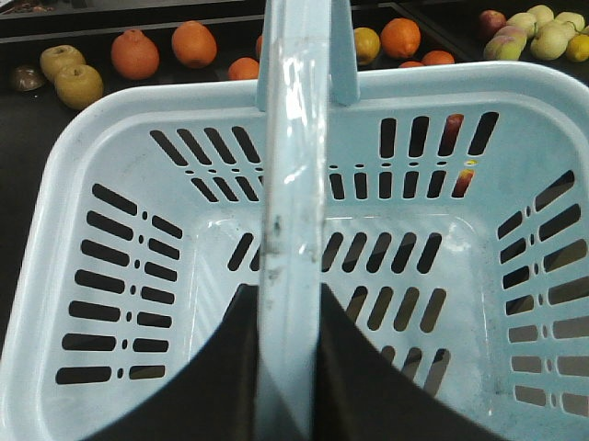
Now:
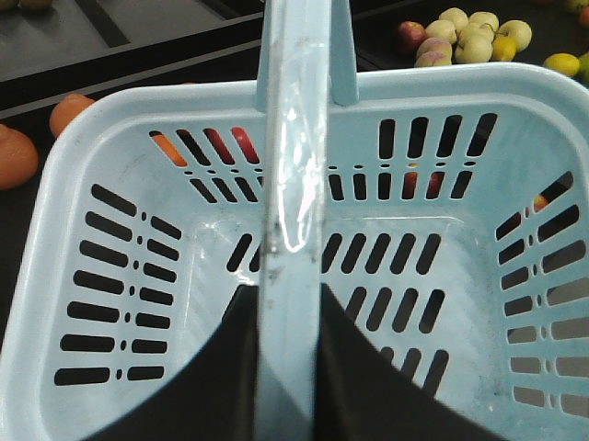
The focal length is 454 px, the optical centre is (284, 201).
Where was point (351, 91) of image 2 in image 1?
moved
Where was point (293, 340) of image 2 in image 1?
moved
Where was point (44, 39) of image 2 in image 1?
out of view
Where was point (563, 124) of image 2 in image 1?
moved
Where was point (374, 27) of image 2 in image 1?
[462, 15]
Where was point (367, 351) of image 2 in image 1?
on the gripper
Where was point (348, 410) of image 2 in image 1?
on the gripper
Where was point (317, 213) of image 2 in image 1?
moved
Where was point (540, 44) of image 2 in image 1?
out of view
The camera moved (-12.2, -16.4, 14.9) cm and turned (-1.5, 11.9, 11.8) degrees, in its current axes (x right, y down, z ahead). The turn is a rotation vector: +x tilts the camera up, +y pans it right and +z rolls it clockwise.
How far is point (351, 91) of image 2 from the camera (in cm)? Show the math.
Same point in image 1: it moved, so can't triangulate
Depth ≈ 22.5 cm
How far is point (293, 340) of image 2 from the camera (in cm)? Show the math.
Same point in image 1: it moved, so can't triangulate
Depth ≈ 8.9 cm
